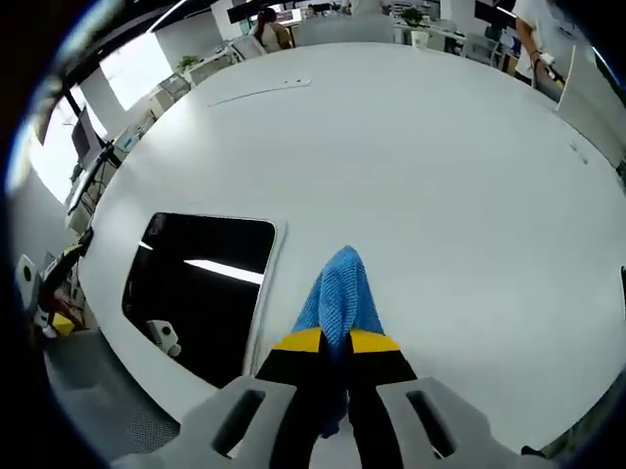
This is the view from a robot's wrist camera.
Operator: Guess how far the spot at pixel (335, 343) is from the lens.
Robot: 9.3 centimetres
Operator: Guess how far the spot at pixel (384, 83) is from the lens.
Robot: 31.1 centimetres
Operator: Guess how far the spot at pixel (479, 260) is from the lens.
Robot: 13.8 centimetres
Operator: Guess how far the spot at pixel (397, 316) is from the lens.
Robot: 13.1 centimetres
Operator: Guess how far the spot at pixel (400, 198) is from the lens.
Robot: 17.7 centimetres
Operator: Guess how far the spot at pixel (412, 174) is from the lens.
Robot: 18.9 centimetres
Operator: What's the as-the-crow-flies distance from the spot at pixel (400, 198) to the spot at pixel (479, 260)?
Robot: 9.2 centimetres
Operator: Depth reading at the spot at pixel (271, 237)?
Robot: 17.4 centimetres
